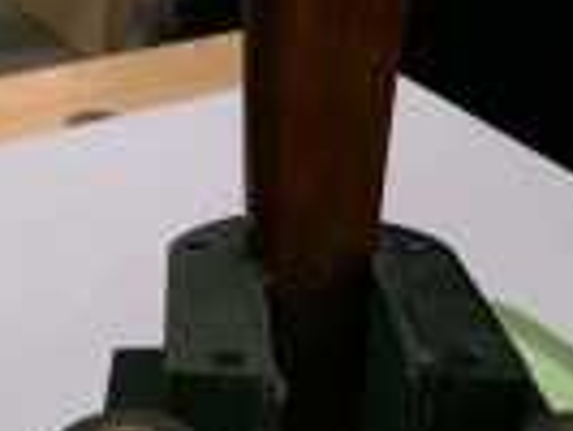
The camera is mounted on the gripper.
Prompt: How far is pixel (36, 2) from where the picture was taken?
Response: Roughly 2.162 metres.

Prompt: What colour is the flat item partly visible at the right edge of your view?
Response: It is light green.

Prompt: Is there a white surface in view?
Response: Yes, there is.

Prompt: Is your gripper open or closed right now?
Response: My gripper is partly open, with its jaws on either side of a brown object.

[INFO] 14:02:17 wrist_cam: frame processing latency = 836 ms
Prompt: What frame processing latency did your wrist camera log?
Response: The logged frame processing latency was 836 ms.

